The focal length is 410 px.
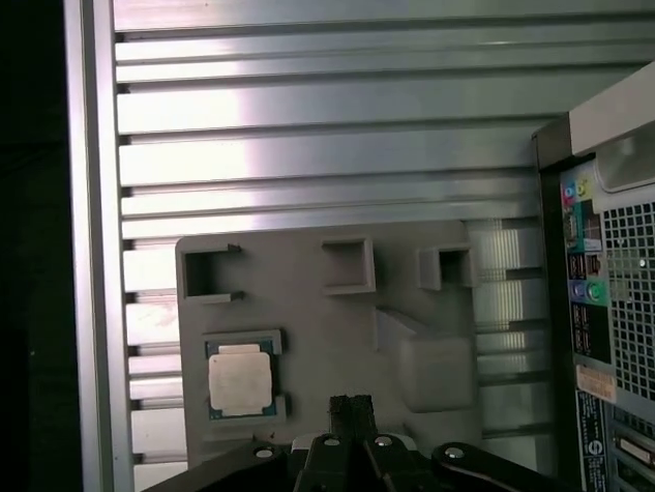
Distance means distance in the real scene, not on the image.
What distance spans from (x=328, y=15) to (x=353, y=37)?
26 mm

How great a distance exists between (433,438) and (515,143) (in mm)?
233

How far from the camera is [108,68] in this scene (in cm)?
31.0

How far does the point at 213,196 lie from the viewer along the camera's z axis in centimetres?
31.0

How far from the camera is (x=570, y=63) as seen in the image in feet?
1.059

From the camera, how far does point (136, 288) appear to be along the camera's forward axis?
1.000 ft

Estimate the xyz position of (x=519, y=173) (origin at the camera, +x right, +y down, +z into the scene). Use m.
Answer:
(0.149, -0.056, 0.319)

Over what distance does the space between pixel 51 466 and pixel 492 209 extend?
1348mm

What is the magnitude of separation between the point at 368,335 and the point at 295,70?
20.8 centimetres

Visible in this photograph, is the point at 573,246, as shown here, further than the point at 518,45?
No

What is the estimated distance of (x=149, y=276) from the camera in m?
0.305

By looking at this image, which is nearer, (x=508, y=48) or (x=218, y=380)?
(x=218, y=380)

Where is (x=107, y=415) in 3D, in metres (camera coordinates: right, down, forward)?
(-0.164, 0.127, 0.299)

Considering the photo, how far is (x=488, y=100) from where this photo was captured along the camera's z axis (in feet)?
1.046

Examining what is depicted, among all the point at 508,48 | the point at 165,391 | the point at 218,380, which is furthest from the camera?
the point at 508,48

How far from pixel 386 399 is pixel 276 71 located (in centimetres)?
26.0

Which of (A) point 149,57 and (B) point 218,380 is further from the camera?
(A) point 149,57

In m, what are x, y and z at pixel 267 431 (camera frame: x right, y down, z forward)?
(-0.044, 0.135, 0.296)

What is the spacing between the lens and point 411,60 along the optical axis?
1.046ft

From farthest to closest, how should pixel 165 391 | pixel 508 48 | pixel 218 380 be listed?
1. pixel 508 48
2. pixel 165 391
3. pixel 218 380

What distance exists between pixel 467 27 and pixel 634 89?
151mm

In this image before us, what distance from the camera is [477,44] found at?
0.321m

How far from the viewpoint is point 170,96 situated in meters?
0.311
